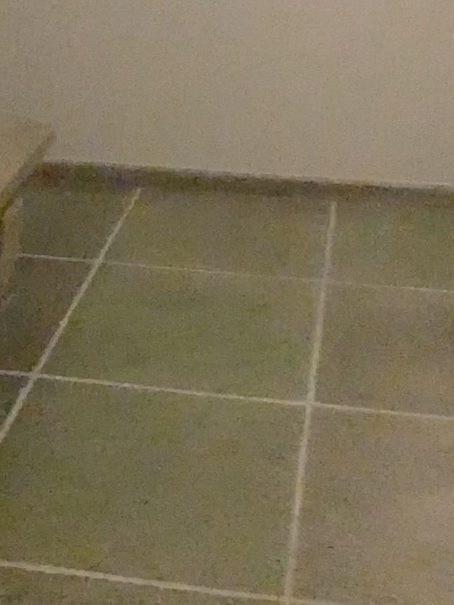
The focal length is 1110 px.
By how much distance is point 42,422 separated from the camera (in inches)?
99.0

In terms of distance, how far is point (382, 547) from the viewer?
7.12 feet

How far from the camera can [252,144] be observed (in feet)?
12.6

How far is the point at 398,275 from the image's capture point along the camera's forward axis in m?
3.30

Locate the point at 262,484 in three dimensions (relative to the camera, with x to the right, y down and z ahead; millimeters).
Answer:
(74, 384, 2342)

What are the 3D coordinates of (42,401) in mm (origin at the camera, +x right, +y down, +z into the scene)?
(-433, 231, 2590)

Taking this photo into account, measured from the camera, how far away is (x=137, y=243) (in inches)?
136

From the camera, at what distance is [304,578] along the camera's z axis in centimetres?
208

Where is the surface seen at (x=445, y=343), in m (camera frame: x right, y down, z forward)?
(0.57, 0.11, 2.93)

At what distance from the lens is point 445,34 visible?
3591 millimetres

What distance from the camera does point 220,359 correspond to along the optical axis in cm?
281

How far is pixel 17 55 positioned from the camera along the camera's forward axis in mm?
3804
